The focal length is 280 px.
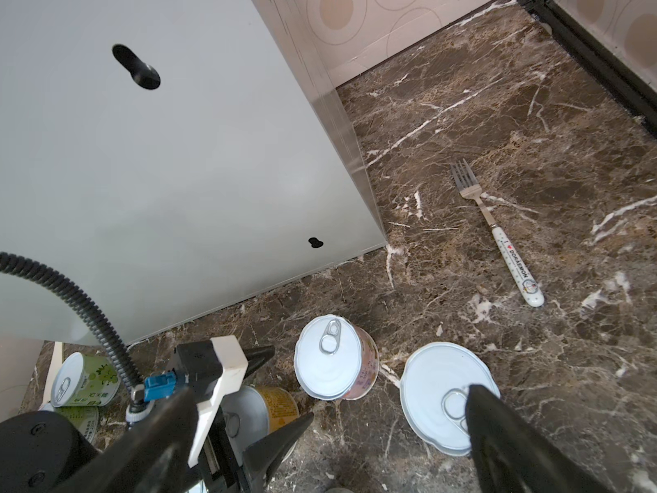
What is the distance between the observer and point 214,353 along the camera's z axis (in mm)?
195

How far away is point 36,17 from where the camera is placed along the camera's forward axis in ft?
0.424

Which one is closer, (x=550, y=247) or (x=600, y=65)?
(x=550, y=247)

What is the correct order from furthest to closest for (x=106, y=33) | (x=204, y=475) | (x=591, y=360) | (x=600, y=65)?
(x=600, y=65) > (x=591, y=360) > (x=204, y=475) > (x=106, y=33)

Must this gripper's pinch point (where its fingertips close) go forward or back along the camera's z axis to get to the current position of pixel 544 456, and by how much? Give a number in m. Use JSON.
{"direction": "back", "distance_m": 0.033}

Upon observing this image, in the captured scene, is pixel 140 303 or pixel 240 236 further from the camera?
pixel 140 303

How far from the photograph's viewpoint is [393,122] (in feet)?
1.432

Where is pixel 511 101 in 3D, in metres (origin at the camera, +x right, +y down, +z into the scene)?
(0.242, -0.180, 0.360)

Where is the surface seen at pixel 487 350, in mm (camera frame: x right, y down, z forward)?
(155, 95, 269)

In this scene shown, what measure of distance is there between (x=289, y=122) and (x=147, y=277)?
0.259 m

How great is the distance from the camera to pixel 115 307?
0.375 metres

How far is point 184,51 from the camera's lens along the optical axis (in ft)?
0.489

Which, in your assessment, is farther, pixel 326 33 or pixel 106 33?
pixel 326 33

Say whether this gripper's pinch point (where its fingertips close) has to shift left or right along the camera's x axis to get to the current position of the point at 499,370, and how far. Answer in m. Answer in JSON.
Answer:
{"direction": "right", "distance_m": 0.161}

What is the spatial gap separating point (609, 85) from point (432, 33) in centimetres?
30.1

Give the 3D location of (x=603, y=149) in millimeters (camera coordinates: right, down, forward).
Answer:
(293, -97, 291)

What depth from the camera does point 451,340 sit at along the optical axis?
0.938 feet

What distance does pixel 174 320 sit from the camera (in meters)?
0.450

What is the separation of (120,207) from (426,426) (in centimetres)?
30.0

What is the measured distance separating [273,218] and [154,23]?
0.163m

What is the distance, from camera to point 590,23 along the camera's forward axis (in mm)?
402

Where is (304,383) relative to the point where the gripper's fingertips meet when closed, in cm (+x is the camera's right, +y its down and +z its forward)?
(-2.4, 7.8, 18.1)

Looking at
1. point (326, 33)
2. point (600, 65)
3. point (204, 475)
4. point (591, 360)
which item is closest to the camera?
point (204, 475)

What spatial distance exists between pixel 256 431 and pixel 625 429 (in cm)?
31.0

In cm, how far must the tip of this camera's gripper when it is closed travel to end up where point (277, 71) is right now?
16.6

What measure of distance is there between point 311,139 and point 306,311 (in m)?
0.231

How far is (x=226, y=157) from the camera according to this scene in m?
0.209
